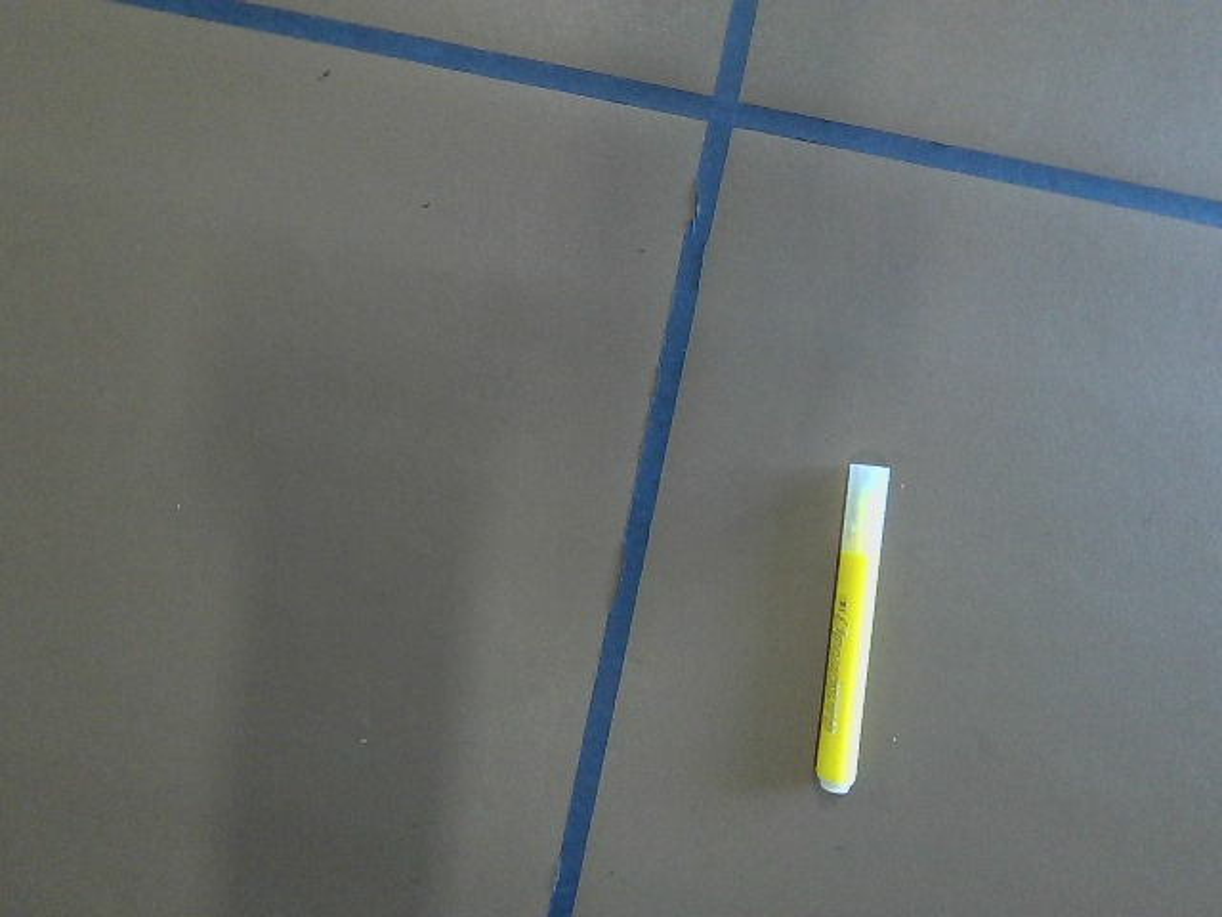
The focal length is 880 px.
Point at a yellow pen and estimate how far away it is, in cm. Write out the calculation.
Position in the image: (867, 478)
Edges: (833, 791), (869, 464)
Span in pixels = sqrt((869 - 833)^2 + (791 - 464)^2) = 329 px
Physical span: about 13.3 cm
Depth = focal length * physical span / span in pixels = 880 * 13.3 / 329 = 35.6 cm
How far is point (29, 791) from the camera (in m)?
0.360
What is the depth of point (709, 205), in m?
0.355
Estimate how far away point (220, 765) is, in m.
0.360
